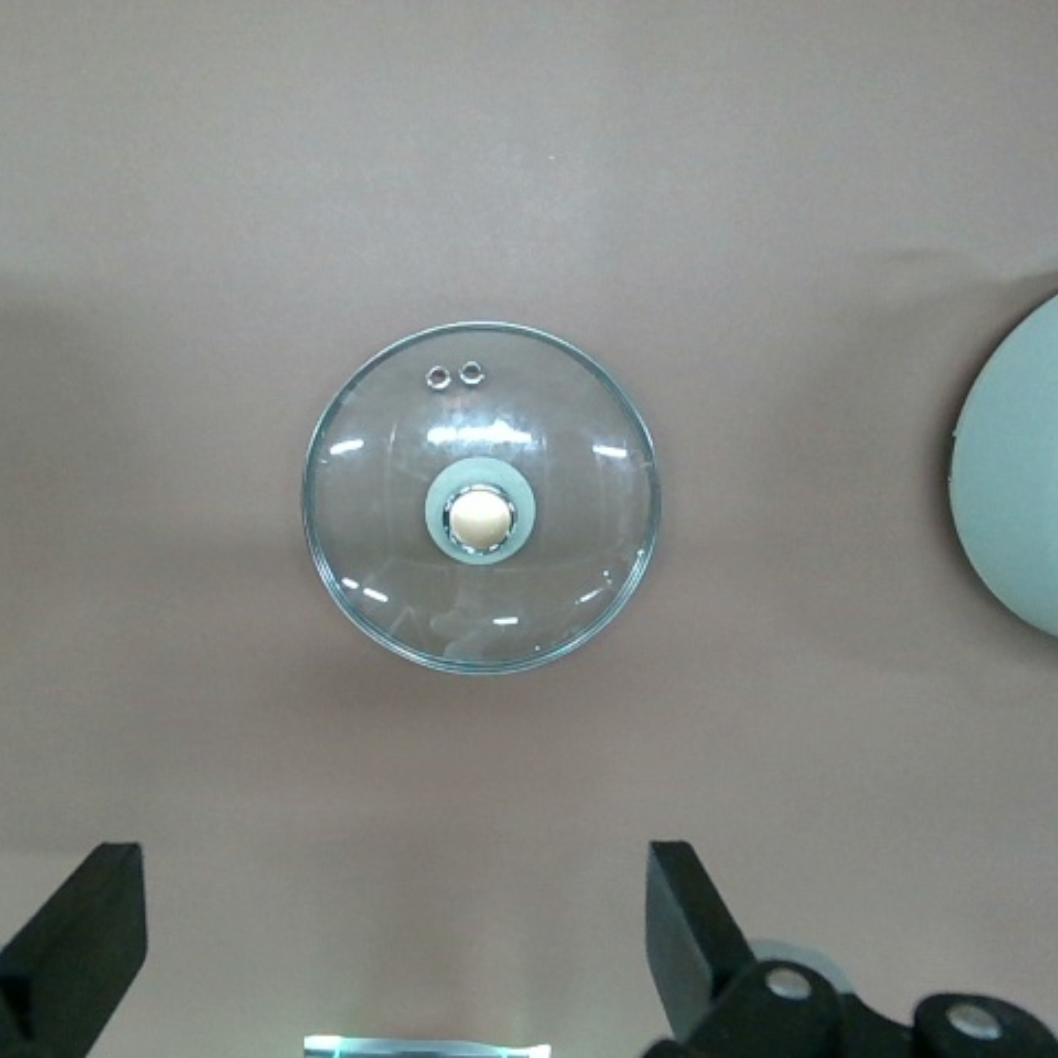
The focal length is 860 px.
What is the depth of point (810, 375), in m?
0.552
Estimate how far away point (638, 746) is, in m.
0.611
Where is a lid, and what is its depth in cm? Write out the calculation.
Position in the image: (481, 486)
Opposite edges: (355, 373), (605, 622)
Apparent size = sqrt((605 - 355)**2 + (622 - 373)**2) = 353 px
Real size ~ 23.7 cm
Distance = focal length * real size / apparent size = 860 * 23.7 / 353 = 57.7 cm
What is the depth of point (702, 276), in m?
0.541
